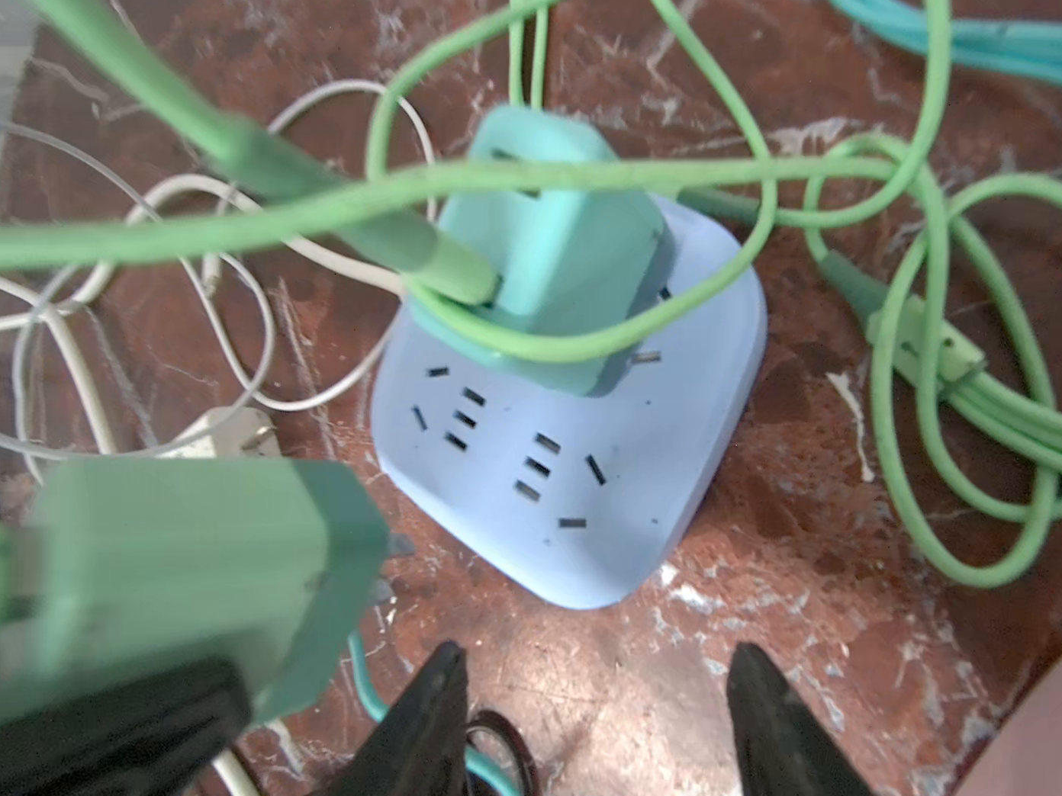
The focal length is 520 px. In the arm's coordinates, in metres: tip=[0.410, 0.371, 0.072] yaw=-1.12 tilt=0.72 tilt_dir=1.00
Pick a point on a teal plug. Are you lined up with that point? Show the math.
Teal plug: at (576, 251)
Going straight down, the gripper lands at: (669, 584)
Offset right in the picture ≈ 0.006 m, after correcting for the viewing angle (in raw pixels, the point is left of the landing spot)
Offset up in the picture ≈ 0.067 m
Picture right, in the arm's axes = (cos(yaw), sin(yaw)) = (cos(-1.12), sin(-1.12)) = (0.436, -0.900)
Picture up, in the arm's axes = (-sin(yaw), cos(yaw)) = (0.900, 0.436)
Move = offset right · picture right + offset up · picture up = 0.006 · (0.436, -0.900) + 0.067 · (0.900, 0.436) = (0.063, 0.024) m
Target = tip + move = (0.410, 0.371) + (0.063, 0.024) = (0.473, 0.395) m
Length of the move = √(0.063² + 0.024²) = 0.067 m
Lined up (within 0.02 m)? 0.067 ≥ 0.02, so no
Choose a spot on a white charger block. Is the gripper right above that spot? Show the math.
White charger block: at (566, 484)
Going straight down, the gripper lands at: (669, 584)
Offset right in the picture ≈ -0.016 m
Offset up in the picture ≈ 0.028 m
Picture right, in the arm's axes = (cos(yaw), sin(yaw)) = (cos(-1.12), sin(-1.12)) = (0.436, -0.900)
Picture up, in the arm's axes = (-sin(yaw), cos(yaw)) = (0.900, 0.436)
Move = offset right · picture right + offset up · picture up = -0.016 · (0.436, -0.900) + 0.028 · (0.900, 0.436) = (0.018, 0.027) m
Target = tip + move = (0.410, 0.371) + (0.018, 0.027) = (0.428, 0.398) m
Length of the move = √(0.018² + 0.027²) = 0.032 m
Lined up (within 0.02 m)? 0.032 ≥ 0.02, so no
